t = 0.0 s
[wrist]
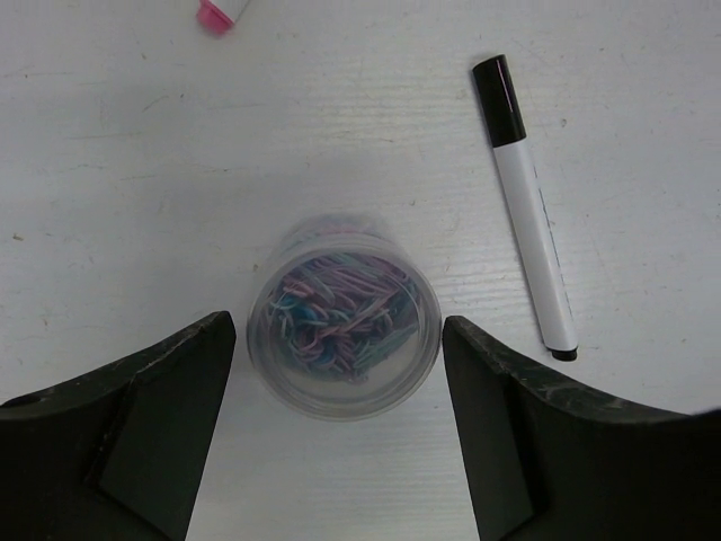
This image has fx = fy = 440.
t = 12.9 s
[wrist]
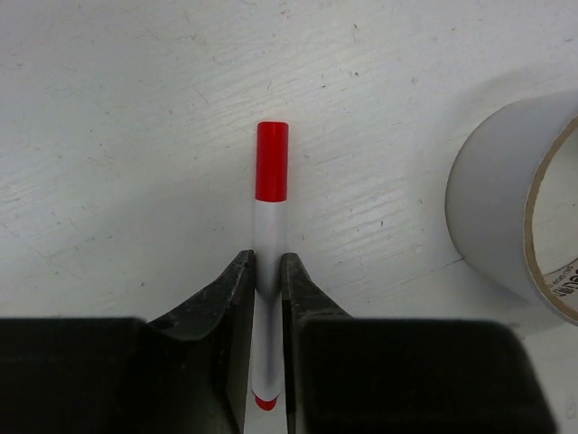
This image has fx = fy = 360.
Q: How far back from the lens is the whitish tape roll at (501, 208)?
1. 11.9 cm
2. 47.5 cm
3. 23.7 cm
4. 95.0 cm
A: 1. 11.9 cm
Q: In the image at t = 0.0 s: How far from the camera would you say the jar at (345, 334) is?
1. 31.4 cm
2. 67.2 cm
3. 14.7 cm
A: 3. 14.7 cm
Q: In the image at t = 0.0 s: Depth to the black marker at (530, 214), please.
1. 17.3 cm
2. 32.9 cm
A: 1. 17.3 cm
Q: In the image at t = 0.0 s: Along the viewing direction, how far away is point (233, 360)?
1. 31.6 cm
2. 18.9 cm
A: 2. 18.9 cm
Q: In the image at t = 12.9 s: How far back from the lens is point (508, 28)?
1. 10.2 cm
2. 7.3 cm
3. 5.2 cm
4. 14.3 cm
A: 4. 14.3 cm
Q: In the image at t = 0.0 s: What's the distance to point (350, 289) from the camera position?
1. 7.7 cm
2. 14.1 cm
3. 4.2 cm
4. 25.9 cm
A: 2. 14.1 cm
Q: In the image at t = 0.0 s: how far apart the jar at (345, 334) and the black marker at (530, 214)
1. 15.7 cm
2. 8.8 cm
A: 2. 8.8 cm
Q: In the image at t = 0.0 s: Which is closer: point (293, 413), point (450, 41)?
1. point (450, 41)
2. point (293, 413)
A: 1. point (450, 41)
